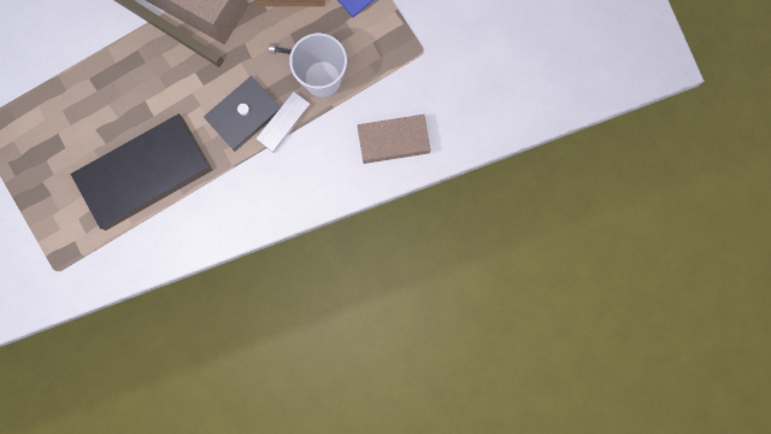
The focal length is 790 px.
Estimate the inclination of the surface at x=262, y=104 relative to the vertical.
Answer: 90 deg.
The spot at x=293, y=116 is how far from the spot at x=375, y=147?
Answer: 0.124 m.
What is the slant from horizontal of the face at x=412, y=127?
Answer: 0 deg.
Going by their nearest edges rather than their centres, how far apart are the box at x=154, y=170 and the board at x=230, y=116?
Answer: 0.026 m.
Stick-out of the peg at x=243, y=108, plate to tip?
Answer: 0.009 m.
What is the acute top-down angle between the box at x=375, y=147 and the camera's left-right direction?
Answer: 9 deg.
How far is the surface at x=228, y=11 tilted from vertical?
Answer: 1 deg.
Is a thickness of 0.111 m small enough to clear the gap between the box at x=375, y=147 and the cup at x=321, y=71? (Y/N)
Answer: N.
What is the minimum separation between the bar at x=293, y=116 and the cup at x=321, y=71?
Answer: 0.013 m.
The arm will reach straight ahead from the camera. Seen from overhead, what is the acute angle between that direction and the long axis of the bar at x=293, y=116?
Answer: 34 deg.
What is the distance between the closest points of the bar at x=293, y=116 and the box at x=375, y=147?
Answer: 0.074 m.
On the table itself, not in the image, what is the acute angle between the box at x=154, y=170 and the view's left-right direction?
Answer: 30 deg.
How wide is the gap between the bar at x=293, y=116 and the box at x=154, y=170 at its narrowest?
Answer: 0.075 m.
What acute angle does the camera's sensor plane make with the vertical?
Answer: 82 deg.
